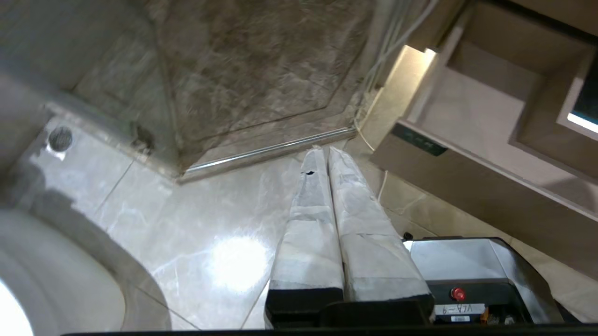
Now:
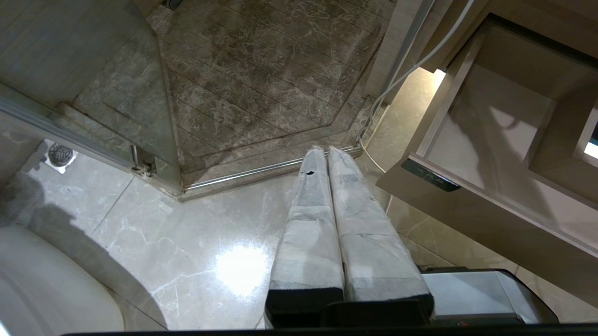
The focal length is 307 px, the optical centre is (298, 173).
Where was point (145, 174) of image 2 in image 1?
[144, 151]
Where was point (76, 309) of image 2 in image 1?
[78, 285]
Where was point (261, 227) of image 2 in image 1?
[259, 208]
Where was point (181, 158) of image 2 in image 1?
[180, 142]
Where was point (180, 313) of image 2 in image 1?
[179, 292]
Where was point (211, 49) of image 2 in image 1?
[208, 37]
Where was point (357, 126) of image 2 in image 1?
[351, 108]
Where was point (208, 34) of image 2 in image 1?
[204, 22]
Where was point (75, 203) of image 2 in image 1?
[76, 187]
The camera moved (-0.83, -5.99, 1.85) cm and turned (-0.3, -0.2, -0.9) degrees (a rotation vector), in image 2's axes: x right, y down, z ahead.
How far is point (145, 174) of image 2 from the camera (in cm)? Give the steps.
Match in image 1: (144, 151)
Lens distortion: small
Corrected for the turn = (144, 151) rotated by (0.3, 0.2, 0.9) degrees = (146, 147)
Disparity in y = 147 - 174 = -27 px
Pixels from centre = 147 - 173 = -26 px
Depth = (focal length × move down - pixels from centre × move ahead) / disparity = (307 × (-5.99) - (-26) × 1.85) / (-27) = (-1838.93 - (-48.1)) / (-27) = -1790.83 / (-27) = 66.3 cm
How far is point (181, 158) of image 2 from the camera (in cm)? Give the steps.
Match in image 1: (180, 142)
Lens distortion: small
Corrected for the turn = (180, 142) rotated by (0.3, 0.2, 0.9) degrees = (182, 139)
Disparity in y = 139 - 158 = -19 px
Pixels from centre = 139 - 173 = -34 px
Depth = (focal length × move down - pixels from centre × move ahead) / disparity = (307 × (-5.99) - (-34) × 1.85) / (-19) = (-1838.93 - (-62.9)) / (-19) = -1776.03 / (-19) = 93.5 cm
